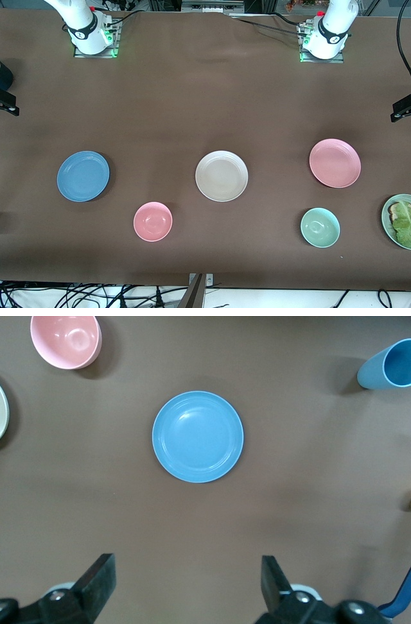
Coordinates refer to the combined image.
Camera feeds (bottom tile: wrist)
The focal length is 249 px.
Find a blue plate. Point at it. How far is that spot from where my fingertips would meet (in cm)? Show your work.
Where the fingertips would meet: at (190, 561), depth: about 16.4 cm
Blue plate: at (198, 436), depth: about 55.8 cm
Forward = object depth - fingertip depth = 55.8 - 16.4 = 39.4 cm
Right of the fingertips: about -0.9 cm
Down from the fingertips: about -13.6 cm
Straight-line distance = sqrt(forward^2 + right^2 + down^2) = sqrt(39.4^2 + (-0.9)^2 + (-13.6)^2) = 41.7 cm
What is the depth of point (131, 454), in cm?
57.7
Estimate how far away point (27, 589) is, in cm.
65.4
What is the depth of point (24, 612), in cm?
10.2
